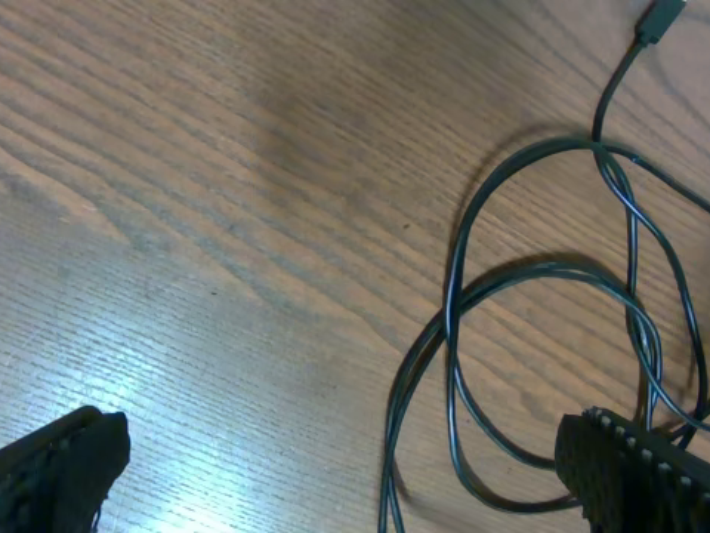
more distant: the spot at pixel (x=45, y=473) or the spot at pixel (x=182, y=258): spot at pixel (x=182, y=258)
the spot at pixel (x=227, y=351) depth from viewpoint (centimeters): 25.4
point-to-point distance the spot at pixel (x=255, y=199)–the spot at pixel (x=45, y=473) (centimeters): 19.2
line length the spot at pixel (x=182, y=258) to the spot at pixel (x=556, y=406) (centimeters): 24.0
